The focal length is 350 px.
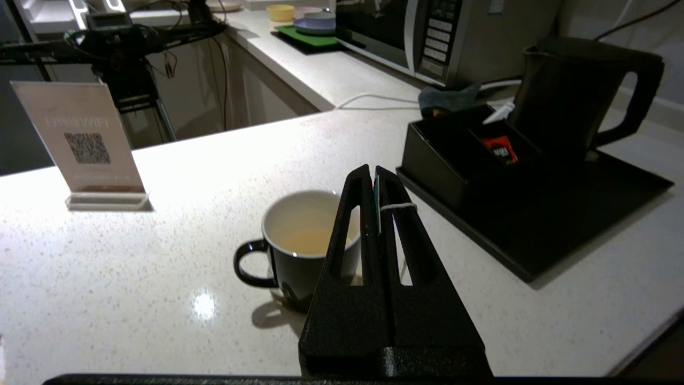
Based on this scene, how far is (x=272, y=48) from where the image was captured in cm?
106.8

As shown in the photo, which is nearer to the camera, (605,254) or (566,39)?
(605,254)

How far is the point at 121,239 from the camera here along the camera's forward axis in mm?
409

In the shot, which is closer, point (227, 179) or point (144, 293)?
point (144, 293)

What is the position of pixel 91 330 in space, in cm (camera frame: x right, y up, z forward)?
(-22.9, -11.9, 31.5)

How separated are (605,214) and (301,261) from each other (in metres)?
0.441

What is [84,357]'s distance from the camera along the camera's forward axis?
0.970 feet

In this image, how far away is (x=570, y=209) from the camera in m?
0.479

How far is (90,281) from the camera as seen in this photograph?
0.359 meters

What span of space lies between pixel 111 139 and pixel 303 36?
0.840 metres

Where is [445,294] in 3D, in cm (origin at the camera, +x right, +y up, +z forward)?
(2.4, -2.2, 8.1)

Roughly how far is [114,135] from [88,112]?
0.034 metres

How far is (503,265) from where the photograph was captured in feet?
1.315

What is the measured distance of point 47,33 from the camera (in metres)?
1.332

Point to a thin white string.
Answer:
(397, 206)

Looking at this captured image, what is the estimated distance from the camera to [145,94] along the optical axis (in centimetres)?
126.8

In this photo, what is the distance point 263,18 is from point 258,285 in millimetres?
1380

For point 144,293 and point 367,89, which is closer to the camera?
point 144,293
